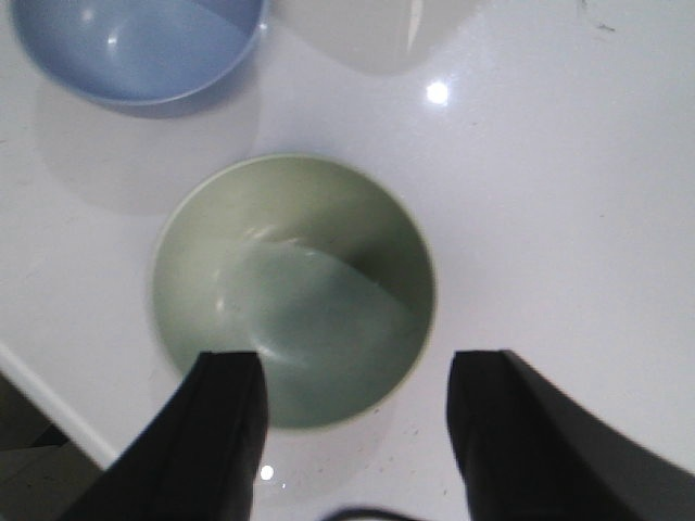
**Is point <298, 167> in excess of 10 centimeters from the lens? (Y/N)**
Y.

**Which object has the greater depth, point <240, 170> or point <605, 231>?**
Point <605, 231>.

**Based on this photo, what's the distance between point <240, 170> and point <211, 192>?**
2 centimeters.

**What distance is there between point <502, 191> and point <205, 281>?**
18 centimeters.

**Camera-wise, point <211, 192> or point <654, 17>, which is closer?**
Point <211, 192>.

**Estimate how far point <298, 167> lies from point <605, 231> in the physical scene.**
19 centimeters.

